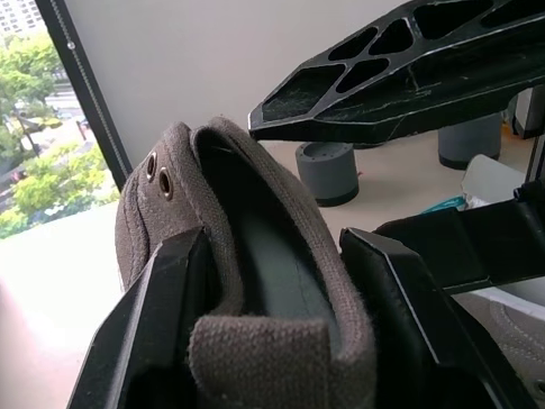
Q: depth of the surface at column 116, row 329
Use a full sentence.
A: The z-distance from the camera to the surface at column 116, row 329 is 6.4 centimetres.
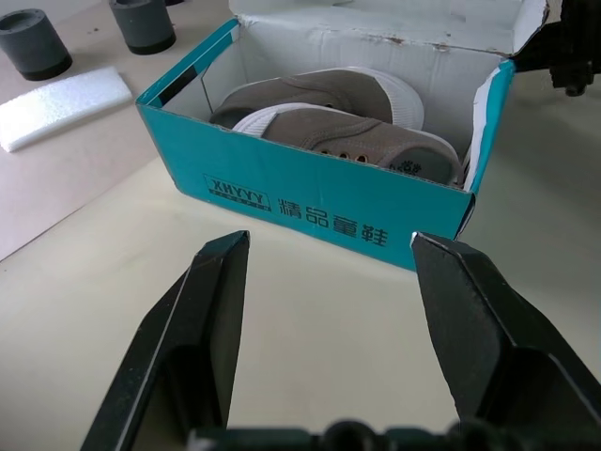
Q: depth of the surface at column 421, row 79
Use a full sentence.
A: The z-distance from the camera to the surface at column 421, row 79 is 28.0 centimetres.
